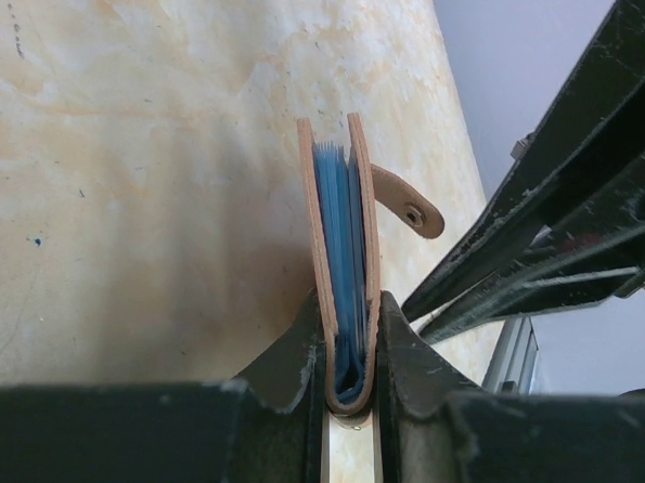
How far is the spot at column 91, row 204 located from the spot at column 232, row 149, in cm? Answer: 6.1 centimetres
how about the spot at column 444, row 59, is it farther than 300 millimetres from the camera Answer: yes
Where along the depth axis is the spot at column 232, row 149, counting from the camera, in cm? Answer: 17.0 centimetres
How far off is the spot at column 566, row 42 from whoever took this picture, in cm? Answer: 53.1 centimetres
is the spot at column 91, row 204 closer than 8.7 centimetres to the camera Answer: no
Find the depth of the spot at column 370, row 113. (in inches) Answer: 11.4 inches
